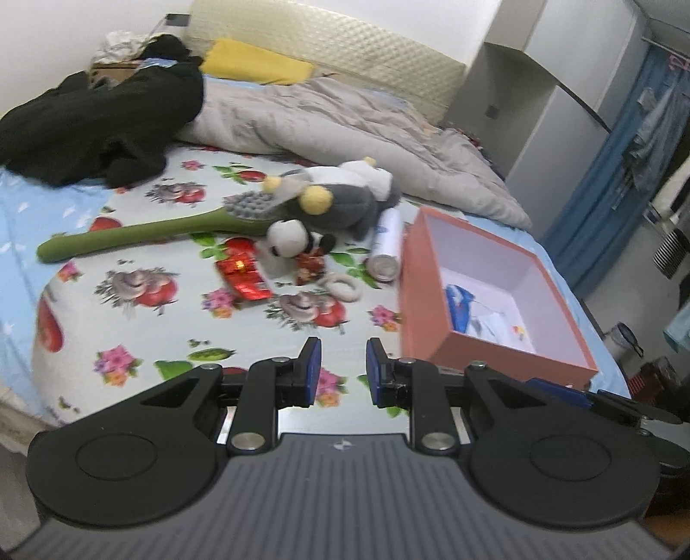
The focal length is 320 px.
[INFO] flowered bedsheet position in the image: (142, 302)
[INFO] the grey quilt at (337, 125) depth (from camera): 87 centimeters
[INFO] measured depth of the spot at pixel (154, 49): 130 centimeters
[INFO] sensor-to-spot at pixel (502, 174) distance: 202 centimeters
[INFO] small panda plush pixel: (289, 237)
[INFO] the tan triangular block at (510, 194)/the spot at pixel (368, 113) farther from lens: Not found
